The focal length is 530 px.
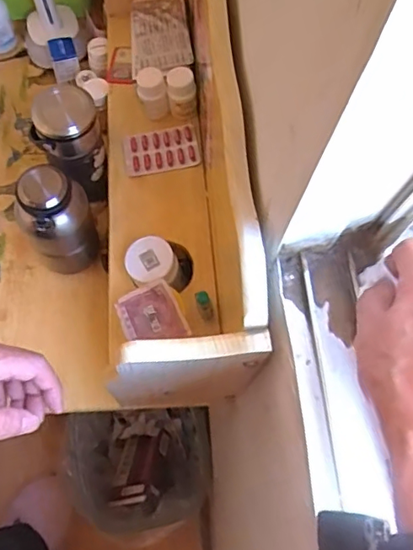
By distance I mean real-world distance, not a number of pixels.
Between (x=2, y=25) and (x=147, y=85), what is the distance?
0.300 metres

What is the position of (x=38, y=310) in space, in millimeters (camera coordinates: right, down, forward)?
(-204, 42, 638)

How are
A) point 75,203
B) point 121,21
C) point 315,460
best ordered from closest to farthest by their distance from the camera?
1. point 315,460
2. point 75,203
3. point 121,21

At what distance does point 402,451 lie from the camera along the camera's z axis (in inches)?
10.37

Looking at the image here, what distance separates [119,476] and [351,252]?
31.92 inches

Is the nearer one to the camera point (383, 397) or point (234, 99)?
point (383, 397)

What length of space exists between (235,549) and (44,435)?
44.2 centimetres

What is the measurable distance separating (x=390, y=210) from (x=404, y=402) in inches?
4.61

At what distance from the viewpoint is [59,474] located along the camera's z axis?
3.777ft

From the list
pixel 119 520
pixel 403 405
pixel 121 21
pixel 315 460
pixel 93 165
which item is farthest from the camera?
pixel 119 520

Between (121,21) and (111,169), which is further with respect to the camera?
(121,21)

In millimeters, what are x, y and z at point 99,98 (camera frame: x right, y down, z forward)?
(-134, -221, 638)

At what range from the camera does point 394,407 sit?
278 mm

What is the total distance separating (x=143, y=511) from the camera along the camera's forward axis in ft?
3.124

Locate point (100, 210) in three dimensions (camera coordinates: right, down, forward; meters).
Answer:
(-0.138, -0.085, 0.677)

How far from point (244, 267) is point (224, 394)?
0.806 ft

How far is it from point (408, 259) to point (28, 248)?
466 millimetres

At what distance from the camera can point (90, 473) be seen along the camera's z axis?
1.035 meters

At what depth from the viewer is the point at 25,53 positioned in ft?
2.391

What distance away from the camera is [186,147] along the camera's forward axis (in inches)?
23.14

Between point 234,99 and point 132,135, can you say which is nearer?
point 234,99

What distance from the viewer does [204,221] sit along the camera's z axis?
0.577 m

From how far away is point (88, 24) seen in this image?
2.336 ft
